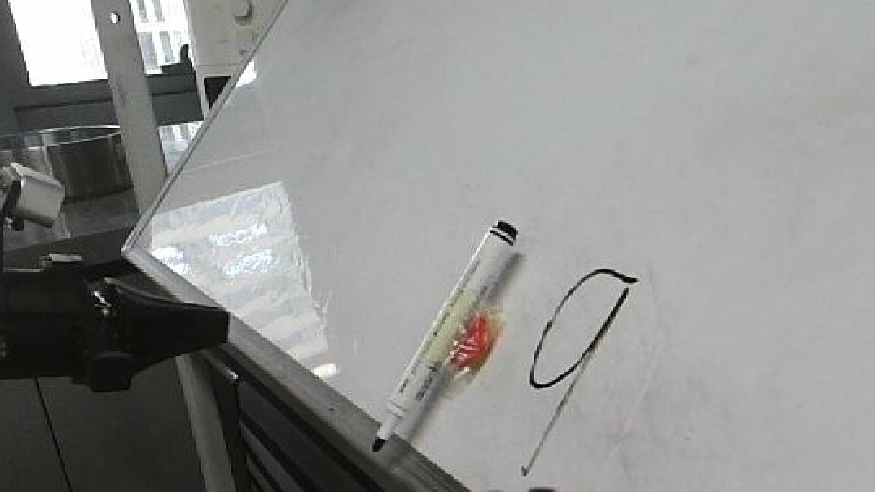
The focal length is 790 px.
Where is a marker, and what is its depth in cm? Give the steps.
Pixel: (487, 264)
Edges: (376, 451), (511, 226)
Span in the image = sqrt((511 - 376)^2 + (451 - 226)^2) = 262 px
Real span: about 13.9 cm
Depth = focal length * real span / span in the image = 790 * 13.9 / 262 = 41.9 cm
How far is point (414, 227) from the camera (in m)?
0.522
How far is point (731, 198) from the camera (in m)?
0.357
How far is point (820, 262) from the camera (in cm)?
31.3
